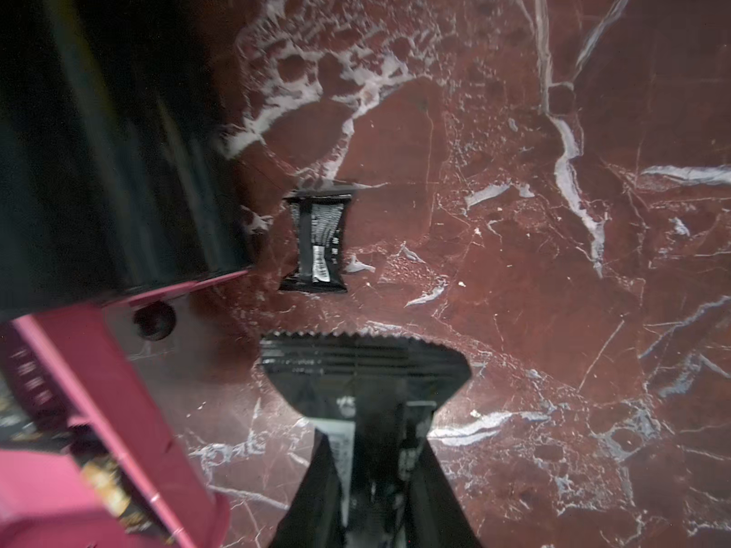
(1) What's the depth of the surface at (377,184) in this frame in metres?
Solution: 0.25 metres
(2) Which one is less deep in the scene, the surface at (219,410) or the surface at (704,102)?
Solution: the surface at (704,102)
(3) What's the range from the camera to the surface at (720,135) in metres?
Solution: 0.20 metres
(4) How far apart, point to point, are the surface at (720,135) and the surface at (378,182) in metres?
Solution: 0.24 metres
